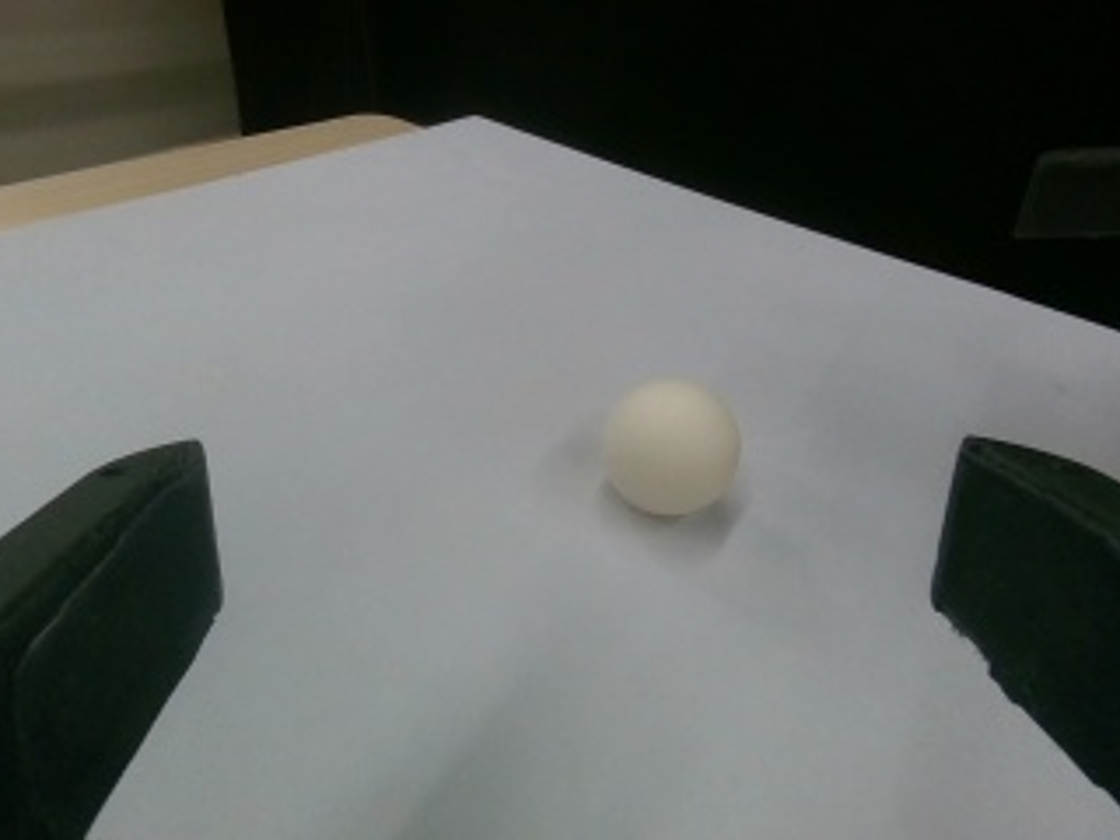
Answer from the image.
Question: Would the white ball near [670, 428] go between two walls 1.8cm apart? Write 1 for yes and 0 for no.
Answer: 0

